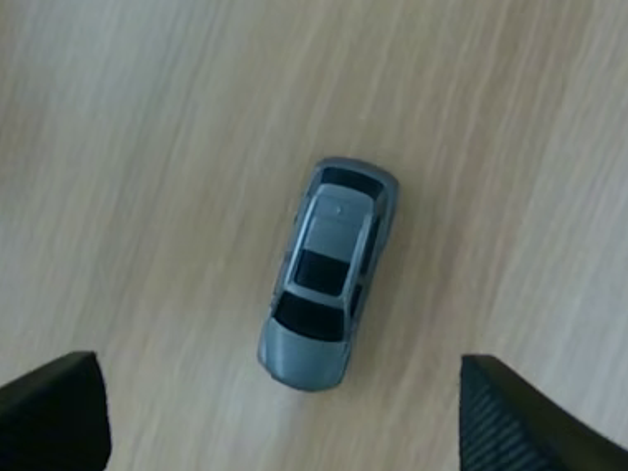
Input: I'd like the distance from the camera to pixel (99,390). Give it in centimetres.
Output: about 11.7 centimeters
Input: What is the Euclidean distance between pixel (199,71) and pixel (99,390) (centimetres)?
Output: about 11.3 centimeters
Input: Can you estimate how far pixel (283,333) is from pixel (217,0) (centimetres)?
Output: about 10.3 centimeters
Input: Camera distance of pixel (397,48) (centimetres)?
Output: about 19.1 centimeters
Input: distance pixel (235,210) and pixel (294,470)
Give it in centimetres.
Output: about 8.4 centimeters
